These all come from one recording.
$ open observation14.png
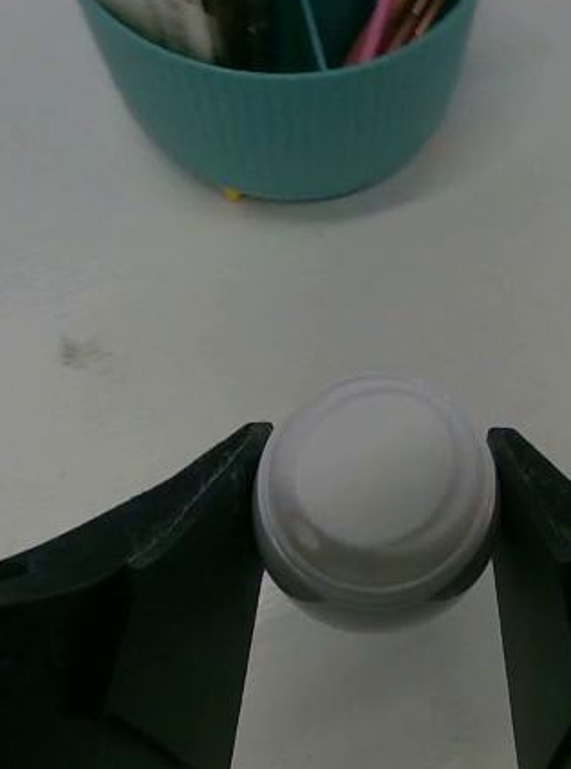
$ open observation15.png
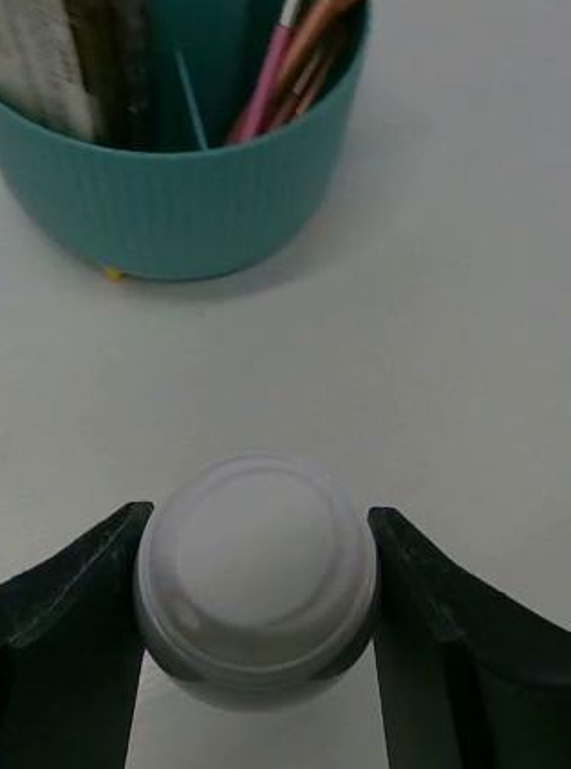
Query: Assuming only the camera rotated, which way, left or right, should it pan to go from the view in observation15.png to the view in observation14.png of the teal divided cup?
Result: left
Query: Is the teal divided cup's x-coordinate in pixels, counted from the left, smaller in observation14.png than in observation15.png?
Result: no
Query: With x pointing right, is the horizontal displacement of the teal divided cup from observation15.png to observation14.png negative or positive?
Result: positive
